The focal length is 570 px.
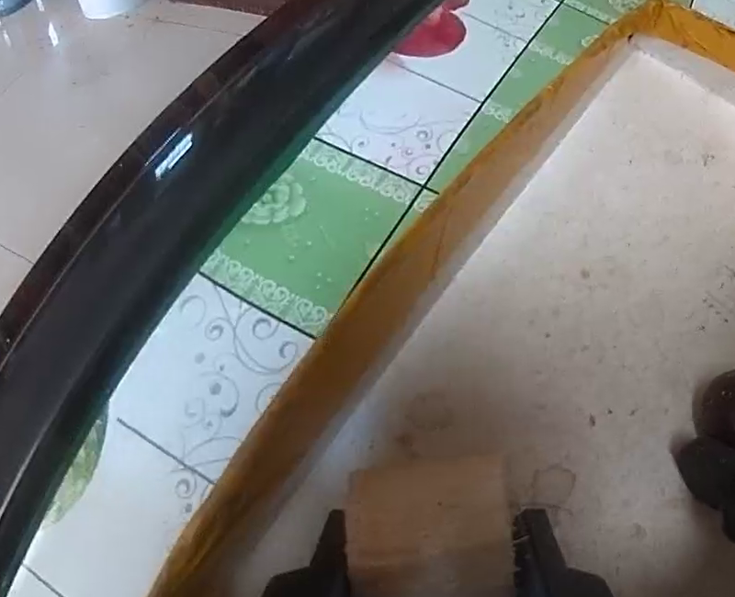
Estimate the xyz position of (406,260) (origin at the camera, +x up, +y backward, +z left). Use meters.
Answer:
(0.008, -0.115, -0.008)

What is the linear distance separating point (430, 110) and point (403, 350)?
9.1 centimetres

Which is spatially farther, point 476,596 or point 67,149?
point 67,149

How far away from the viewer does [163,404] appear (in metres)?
0.14

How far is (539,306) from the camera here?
0.491 feet

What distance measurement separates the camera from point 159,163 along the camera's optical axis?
0.564 ft

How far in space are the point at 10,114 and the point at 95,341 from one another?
1582 mm

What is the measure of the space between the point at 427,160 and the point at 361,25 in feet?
0.23

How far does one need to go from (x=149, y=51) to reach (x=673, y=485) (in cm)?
159.7

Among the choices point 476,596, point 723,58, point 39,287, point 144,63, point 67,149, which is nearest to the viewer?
point 476,596

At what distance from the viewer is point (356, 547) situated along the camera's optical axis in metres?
0.09

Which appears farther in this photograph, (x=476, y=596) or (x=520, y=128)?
(x=520, y=128)

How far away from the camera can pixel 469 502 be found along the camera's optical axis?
0.311 feet

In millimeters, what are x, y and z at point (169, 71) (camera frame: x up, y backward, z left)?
(595, -1315, 517)

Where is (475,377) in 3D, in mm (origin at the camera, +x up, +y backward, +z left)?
(-20, -140, -27)

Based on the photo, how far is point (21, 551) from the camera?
0.386 feet

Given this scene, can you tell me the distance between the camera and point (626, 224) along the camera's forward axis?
0.16 meters

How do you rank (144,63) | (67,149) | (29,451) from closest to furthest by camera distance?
(29,451) → (67,149) → (144,63)

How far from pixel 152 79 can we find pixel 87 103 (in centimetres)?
18.0

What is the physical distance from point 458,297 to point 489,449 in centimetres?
4.2

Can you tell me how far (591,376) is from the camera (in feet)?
0.46

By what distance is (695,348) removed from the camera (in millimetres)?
145

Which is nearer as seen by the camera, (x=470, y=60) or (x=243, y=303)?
(x=243, y=303)
